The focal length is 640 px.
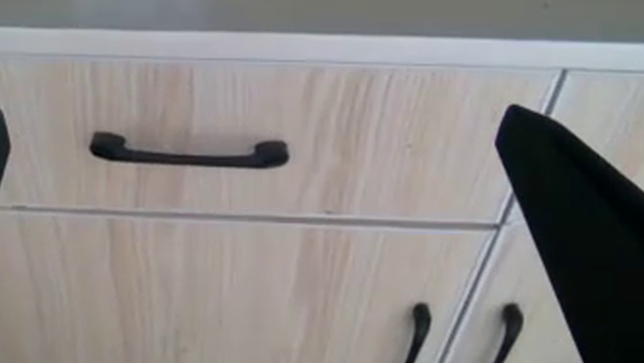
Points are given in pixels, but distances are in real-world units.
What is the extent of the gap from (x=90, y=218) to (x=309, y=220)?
16.2cm

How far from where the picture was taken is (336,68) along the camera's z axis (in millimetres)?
386

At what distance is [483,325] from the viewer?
592 mm

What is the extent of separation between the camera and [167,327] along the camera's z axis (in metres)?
0.550

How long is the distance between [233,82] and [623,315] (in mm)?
309

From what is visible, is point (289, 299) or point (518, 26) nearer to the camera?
point (518, 26)

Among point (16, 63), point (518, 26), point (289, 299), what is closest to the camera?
point (16, 63)

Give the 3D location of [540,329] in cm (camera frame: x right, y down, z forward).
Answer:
(18.8, 13.0, 60.8)

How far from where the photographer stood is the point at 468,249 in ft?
1.702

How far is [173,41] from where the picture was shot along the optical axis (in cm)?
35.5

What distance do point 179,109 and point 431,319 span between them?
309 millimetres

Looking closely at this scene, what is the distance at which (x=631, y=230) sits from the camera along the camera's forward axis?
99mm

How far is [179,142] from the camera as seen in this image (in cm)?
40.8

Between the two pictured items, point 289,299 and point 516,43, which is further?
point 289,299

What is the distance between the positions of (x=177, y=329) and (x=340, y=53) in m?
0.304

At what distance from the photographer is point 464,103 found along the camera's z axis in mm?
416

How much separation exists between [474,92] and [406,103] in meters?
0.041

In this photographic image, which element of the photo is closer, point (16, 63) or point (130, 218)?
point (16, 63)

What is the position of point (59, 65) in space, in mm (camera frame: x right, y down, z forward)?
(-155, -69, 353)

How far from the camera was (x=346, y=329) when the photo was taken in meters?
0.576

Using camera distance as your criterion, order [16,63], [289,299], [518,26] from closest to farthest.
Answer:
[16,63], [518,26], [289,299]

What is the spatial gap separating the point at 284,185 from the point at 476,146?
0.425 ft

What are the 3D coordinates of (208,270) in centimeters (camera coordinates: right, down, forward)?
(-9.2, 7.2, 50.3)
